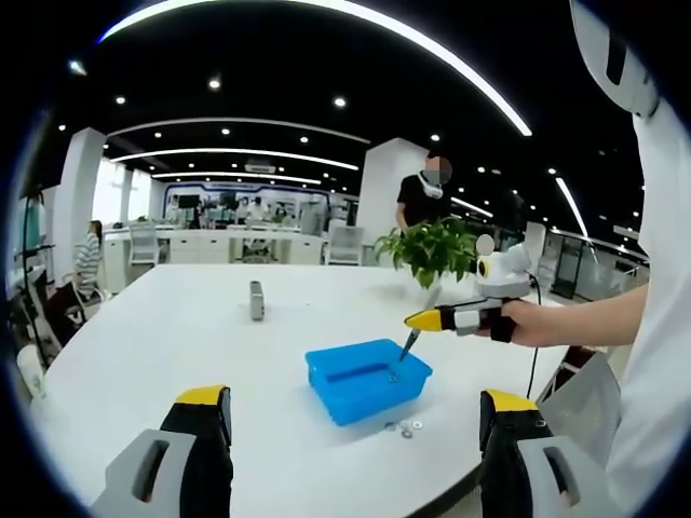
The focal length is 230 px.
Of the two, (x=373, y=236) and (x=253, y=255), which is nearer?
(x=373, y=236)

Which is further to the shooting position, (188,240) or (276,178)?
(276,178)

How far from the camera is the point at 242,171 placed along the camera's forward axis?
4700 mm

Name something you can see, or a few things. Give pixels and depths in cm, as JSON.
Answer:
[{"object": "plant", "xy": [437, 246], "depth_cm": 74.8}, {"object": "loose washers", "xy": [405, 433], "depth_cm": 25.3}, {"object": "container", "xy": [367, 378], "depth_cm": 36.5}]

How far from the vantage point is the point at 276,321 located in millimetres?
530

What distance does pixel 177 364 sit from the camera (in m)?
0.286

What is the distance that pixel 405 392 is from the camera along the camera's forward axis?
0.303 m

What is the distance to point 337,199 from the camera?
5619mm

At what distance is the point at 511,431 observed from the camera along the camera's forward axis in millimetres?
57

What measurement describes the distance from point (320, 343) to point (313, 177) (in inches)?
224.49

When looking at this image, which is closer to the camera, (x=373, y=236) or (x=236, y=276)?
(x=236, y=276)

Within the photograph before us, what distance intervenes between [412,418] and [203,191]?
6331mm

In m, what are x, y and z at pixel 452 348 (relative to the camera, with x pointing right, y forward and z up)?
(0.230, 0.506, -0.162)

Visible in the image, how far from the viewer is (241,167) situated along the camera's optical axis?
467.1 centimetres

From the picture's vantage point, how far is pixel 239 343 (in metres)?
0.401

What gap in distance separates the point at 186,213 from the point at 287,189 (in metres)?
2.623

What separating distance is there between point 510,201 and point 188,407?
2.322 metres

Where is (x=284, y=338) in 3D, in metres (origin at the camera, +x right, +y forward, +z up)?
(-0.157, 0.458, -0.122)
